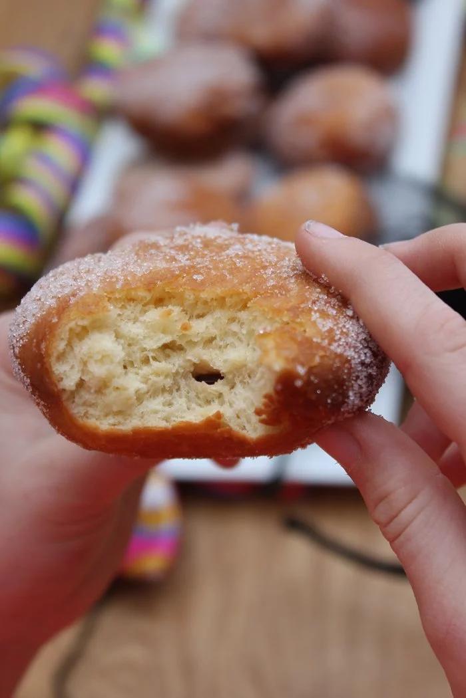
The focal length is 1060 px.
Could you tell me how long the bitten doughnut at (192, 348) is in the real world?
Answer:
8.8 cm
For a two-finger grasp, how wide is the blurred doughnut in background at (194, 98)?
Answer:
7.4 cm
How far off is the bitten doughnut at (192, 348) from the blurred doughnut in background at (194, 98)?
Answer:
30.1 cm
Pick the farther one: the blurred doughnut in background at (194, 98) or the bitten doughnut at (192, 348).
Answer:
The blurred doughnut in background
